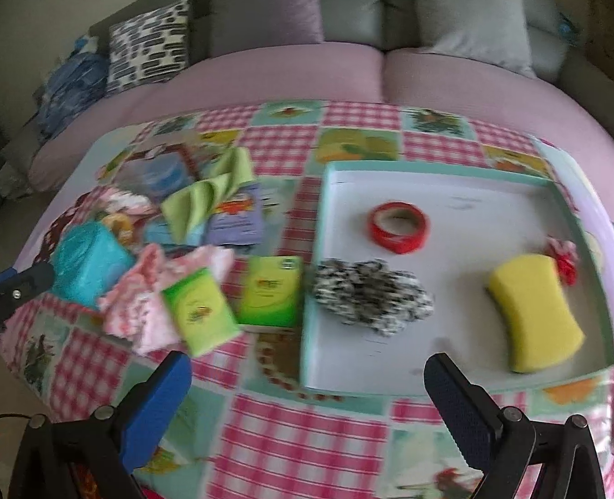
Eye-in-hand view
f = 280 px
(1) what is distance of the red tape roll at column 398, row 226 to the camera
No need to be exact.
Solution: ~26 centimeters
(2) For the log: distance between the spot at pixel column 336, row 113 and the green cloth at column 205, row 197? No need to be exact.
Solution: ~27 centimeters
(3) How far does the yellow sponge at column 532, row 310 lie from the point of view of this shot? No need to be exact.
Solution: ~16 centimeters
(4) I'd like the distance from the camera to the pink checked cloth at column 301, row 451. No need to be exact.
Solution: ~16 centimeters
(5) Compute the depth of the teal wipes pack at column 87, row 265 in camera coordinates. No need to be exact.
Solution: ~19 centimeters
